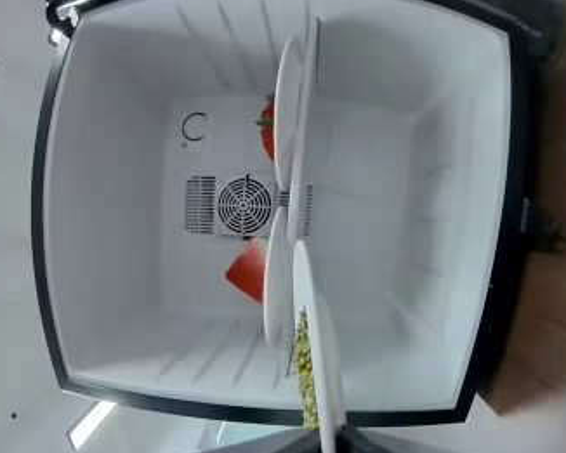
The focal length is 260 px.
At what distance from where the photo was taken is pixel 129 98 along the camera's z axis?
338 mm

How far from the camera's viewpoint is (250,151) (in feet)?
1.397

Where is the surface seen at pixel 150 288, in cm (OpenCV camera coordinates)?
(-21.5, 8.9, 40.3)

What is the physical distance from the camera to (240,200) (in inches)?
16.73

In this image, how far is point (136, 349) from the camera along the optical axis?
28.6cm

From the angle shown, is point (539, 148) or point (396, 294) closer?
point (539, 148)

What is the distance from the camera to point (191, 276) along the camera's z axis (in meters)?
0.435

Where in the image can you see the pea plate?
[316,367]

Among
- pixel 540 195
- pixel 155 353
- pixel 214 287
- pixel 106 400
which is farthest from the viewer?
pixel 214 287

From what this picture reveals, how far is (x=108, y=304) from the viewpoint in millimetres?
311

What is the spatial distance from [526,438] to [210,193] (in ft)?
1.659

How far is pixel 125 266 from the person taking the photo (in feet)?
1.157

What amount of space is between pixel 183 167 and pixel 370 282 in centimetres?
35.5

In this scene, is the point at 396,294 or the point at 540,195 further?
the point at 396,294

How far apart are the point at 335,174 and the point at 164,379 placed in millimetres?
356

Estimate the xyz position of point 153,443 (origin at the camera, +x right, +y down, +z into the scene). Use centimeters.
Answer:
(-199.9, 283.0, 277.2)

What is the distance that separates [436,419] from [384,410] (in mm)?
62

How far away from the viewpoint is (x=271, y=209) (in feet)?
1.376
